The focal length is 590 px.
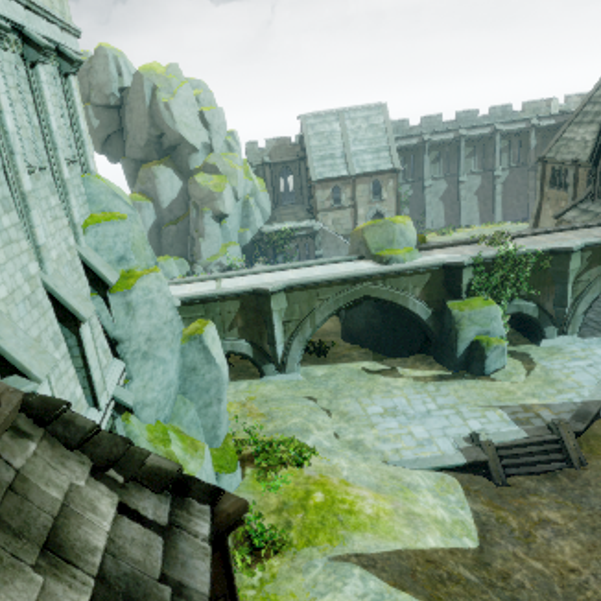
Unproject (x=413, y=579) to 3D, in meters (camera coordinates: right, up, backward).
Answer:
(3.08, -7.68, -15.60)

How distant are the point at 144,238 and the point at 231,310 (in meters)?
10.5

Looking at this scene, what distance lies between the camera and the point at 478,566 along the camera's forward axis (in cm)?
1715

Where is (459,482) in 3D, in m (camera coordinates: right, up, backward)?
(5.68, -6.61, -21.10)

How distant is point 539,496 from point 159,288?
14.7 m

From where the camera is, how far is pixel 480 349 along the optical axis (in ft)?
93.5

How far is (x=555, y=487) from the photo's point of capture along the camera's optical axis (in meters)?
21.0

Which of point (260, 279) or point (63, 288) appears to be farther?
point (260, 279)

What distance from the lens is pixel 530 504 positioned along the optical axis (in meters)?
20.1

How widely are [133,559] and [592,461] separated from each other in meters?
22.3

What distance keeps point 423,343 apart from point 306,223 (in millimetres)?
29476

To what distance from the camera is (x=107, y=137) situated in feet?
201

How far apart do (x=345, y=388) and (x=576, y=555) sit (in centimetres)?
1290

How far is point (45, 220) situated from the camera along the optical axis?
13.6 m

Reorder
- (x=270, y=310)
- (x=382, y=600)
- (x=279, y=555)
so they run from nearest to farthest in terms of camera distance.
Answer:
1. (x=382, y=600)
2. (x=279, y=555)
3. (x=270, y=310)

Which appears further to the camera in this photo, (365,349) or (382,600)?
(365,349)

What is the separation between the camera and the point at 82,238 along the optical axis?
51.9ft

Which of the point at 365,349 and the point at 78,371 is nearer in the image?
the point at 78,371

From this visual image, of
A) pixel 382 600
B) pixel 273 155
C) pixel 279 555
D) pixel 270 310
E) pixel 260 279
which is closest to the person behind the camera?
pixel 382 600

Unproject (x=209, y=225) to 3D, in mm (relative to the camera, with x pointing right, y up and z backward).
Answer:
(-8731, 6681, -56044)

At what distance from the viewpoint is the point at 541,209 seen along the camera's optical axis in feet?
169

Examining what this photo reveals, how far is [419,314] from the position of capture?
30208 millimetres

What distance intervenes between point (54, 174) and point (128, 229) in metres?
3.01
